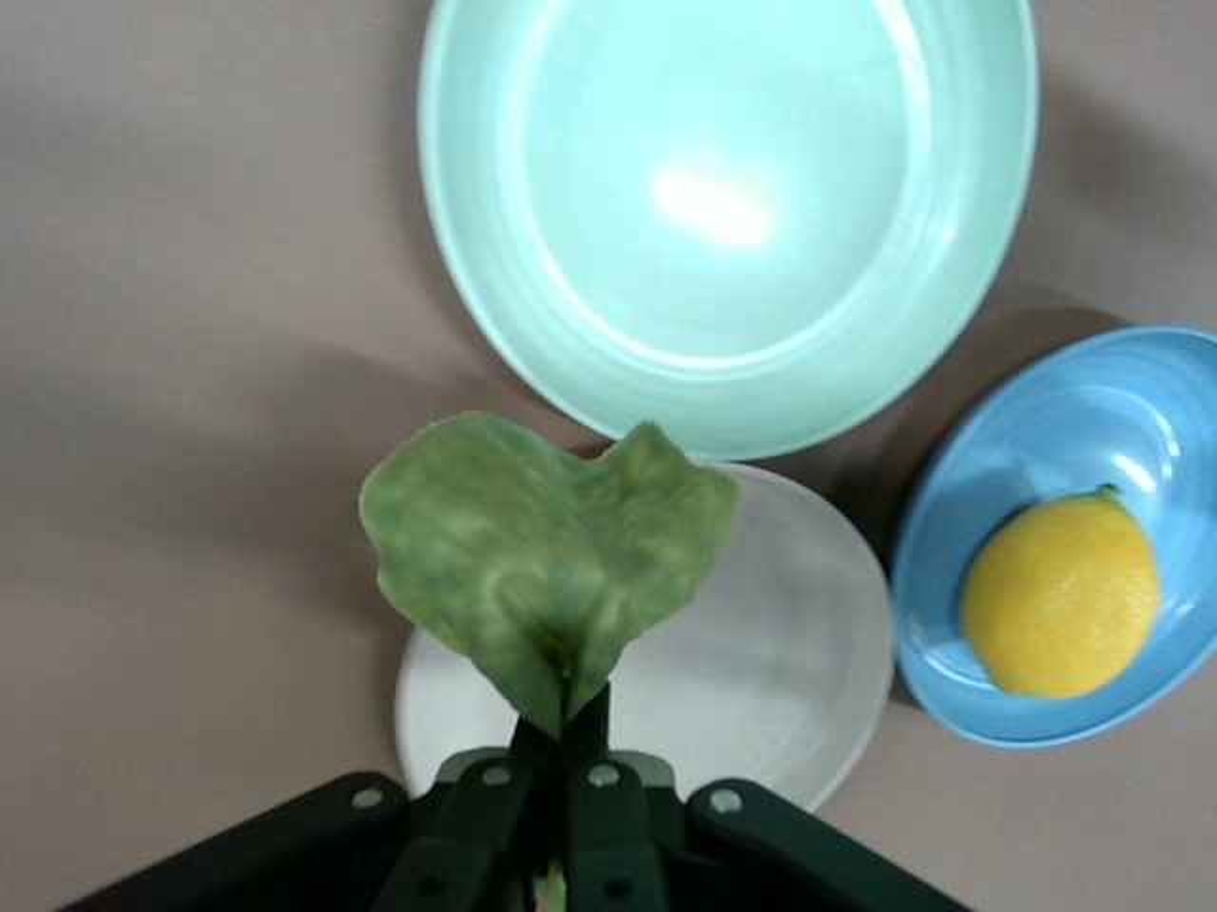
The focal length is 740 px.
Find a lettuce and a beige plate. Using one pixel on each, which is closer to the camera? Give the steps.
Lettuce: at (542, 542), depth: about 13.2 cm
Beige plate: at (761, 665), depth: about 31.6 cm
Comparison: 13.2 < 31.6
Closer: lettuce
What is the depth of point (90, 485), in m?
0.237
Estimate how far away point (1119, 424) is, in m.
0.315
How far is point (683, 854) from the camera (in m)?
0.107
